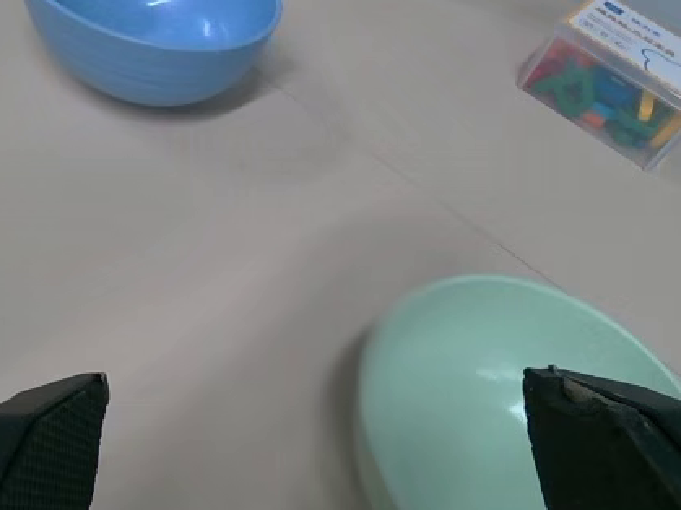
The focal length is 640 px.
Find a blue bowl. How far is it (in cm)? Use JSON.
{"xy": [158, 17], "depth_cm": 36.8}
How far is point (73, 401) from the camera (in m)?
0.088
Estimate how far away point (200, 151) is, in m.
0.338
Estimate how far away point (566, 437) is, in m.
0.086
